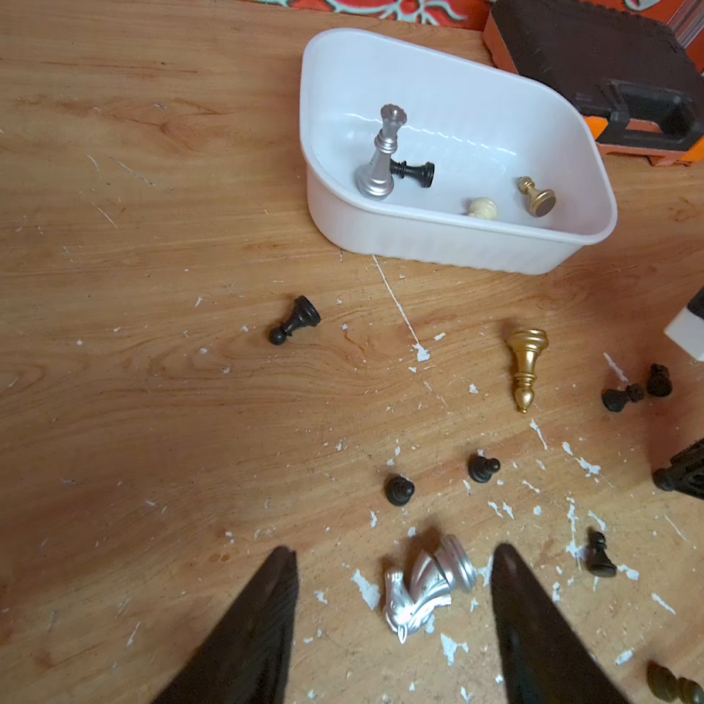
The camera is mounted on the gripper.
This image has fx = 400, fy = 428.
Of the gold pawn and the silver knight, which is farther away from the fingertips on the gripper?
[a] the gold pawn
[b] the silver knight
[a] the gold pawn
Which way, left or right, should the gold pawn be dragged across the image to reach the silver queen?
[a] right
[b] left
[b] left
relative to the silver knight, is the silver queen down or up in the photo
[a] up
[b] down
[a] up
